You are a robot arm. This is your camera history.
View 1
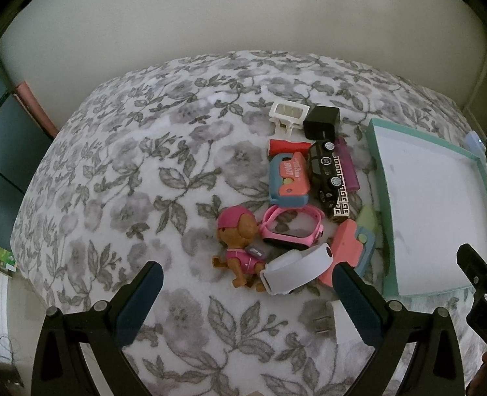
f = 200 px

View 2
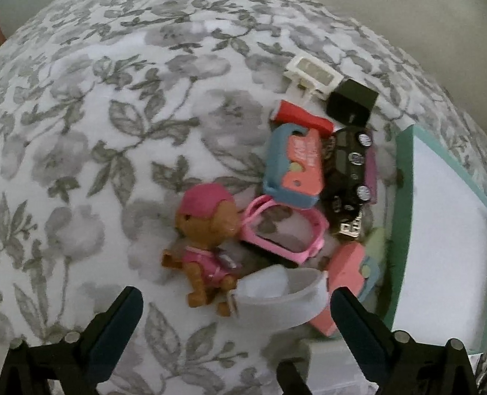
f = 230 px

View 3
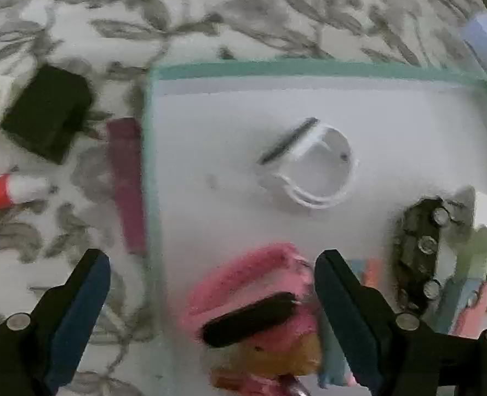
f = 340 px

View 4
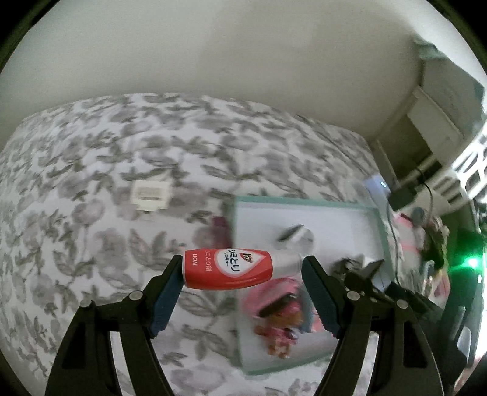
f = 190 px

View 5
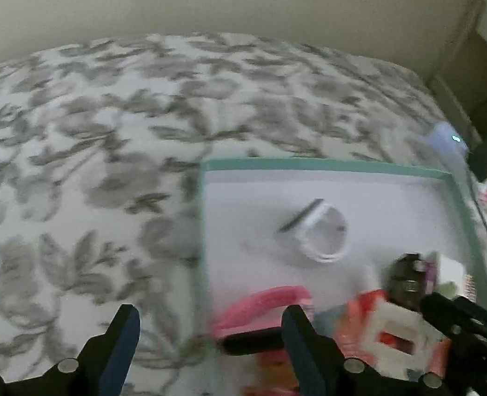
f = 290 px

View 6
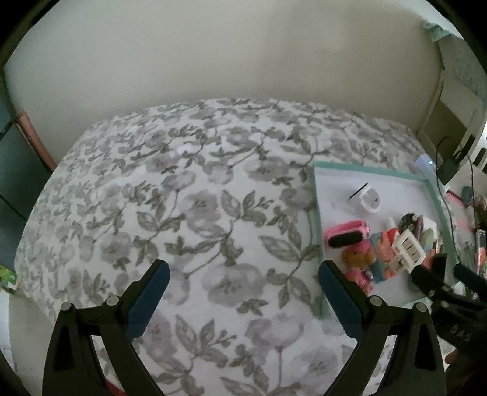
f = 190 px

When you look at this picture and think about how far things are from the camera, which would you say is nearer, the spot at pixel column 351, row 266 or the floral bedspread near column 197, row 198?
The spot at pixel column 351, row 266.
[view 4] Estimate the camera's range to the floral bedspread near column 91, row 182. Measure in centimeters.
23.7cm.
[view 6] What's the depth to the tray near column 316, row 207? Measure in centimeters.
25.7cm.
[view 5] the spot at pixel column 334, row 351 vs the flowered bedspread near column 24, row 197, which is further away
The flowered bedspread near column 24, row 197.
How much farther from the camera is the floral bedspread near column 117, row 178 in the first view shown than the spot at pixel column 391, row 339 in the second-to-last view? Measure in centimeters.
11.2cm.
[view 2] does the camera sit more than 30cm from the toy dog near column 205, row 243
Nope.
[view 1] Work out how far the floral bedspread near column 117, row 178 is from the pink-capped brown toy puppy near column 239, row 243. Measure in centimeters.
23.4cm.
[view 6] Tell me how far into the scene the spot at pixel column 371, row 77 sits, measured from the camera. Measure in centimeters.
35.5cm.
